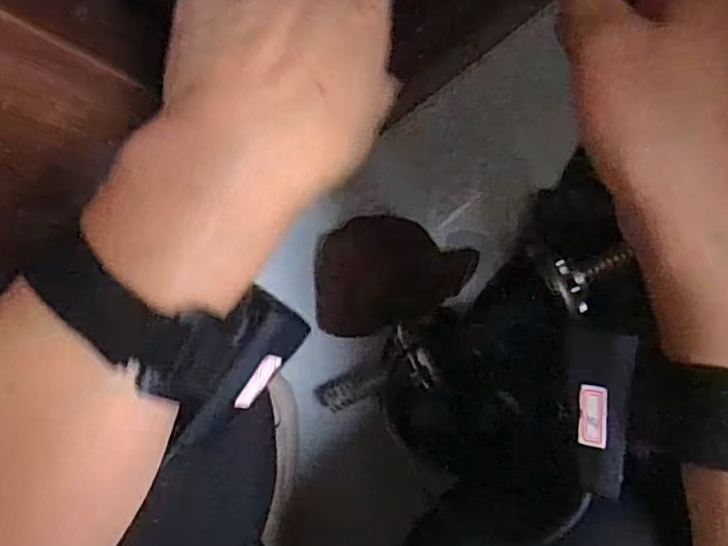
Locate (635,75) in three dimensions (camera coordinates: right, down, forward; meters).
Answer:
(0.096, -0.069, 0.222)

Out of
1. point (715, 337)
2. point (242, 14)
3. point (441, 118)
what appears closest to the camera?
point (715, 337)

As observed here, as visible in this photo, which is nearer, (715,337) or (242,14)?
(715,337)

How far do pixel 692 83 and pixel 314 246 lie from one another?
0.47m

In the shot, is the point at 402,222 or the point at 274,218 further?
the point at 402,222

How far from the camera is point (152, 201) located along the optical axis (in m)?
0.21

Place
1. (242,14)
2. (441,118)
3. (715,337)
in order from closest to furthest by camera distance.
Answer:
(715,337) < (242,14) < (441,118)

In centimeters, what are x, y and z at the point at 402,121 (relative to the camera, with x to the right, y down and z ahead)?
(3.8, -15.1, 63.6)

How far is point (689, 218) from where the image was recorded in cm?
21.6

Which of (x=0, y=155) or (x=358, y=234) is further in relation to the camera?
(x=358, y=234)

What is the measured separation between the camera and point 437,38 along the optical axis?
60.9cm

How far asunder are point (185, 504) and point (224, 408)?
0.06m

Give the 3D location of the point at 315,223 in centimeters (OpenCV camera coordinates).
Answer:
(-4.9, -5.0, 65.1)

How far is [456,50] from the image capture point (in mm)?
606

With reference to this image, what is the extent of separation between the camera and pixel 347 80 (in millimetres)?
242

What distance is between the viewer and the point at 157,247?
208 mm

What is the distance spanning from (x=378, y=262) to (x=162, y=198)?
442 mm

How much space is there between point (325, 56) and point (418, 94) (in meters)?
0.41

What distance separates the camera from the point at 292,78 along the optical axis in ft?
0.76

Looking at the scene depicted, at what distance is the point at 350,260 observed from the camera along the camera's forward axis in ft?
2.13

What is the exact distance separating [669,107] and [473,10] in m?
0.41

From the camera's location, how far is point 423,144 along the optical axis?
63.0 cm

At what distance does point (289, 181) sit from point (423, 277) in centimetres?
40.9
